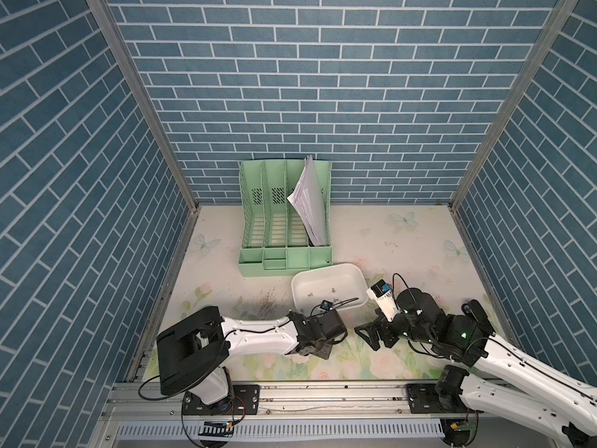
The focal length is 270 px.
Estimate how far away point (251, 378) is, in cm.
79.1
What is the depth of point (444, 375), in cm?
68.0
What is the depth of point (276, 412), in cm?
73.2
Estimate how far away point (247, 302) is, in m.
0.928
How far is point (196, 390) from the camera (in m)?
0.545
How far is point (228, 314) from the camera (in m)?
0.905
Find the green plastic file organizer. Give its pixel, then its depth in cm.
(274, 239), 110.4 cm
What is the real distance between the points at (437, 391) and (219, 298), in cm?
70.3
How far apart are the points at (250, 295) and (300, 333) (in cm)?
39.5
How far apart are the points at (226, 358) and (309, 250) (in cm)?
55.8
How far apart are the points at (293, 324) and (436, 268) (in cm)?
66.7
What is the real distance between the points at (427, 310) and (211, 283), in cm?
73.9
